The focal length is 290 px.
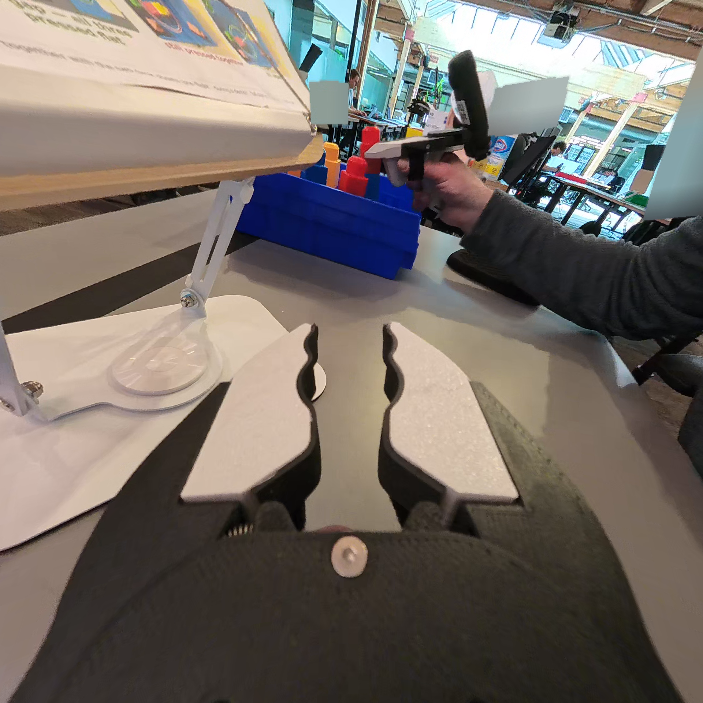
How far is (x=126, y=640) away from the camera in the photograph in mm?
41

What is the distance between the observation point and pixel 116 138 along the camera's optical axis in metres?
0.093

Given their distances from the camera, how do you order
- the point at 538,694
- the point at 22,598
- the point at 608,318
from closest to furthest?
the point at 538,694, the point at 22,598, the point at 608,318

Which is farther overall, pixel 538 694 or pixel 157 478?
pixel 157 478

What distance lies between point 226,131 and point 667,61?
8232mm

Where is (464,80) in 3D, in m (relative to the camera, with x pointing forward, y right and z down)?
(0.386, 0.148, -0.355)

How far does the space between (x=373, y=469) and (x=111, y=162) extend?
0.688 ft

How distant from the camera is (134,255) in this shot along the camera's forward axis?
1.146ft

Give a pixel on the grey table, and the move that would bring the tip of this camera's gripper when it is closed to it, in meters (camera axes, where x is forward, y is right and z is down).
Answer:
(380, 300), offset (0.258, 0.040, -0.059)

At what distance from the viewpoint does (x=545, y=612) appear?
0.142 ft

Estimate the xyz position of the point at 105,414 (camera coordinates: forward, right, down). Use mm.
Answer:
(194, -162, 41)

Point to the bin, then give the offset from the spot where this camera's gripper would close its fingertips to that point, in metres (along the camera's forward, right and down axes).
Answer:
[331, 224], offset (0.274, -0.029, -0.169)

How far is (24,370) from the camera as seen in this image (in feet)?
0.669

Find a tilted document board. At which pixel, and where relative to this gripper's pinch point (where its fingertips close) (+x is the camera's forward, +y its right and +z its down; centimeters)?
(152,114), offset (-4.7, -6.5, -6.7)

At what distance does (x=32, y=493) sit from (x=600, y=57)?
26.380ft

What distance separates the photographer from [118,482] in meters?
0.167

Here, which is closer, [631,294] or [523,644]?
[523,644]

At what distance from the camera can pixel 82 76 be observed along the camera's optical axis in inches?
3.37

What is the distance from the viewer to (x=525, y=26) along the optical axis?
4.886 metres

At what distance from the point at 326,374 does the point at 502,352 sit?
235 mm
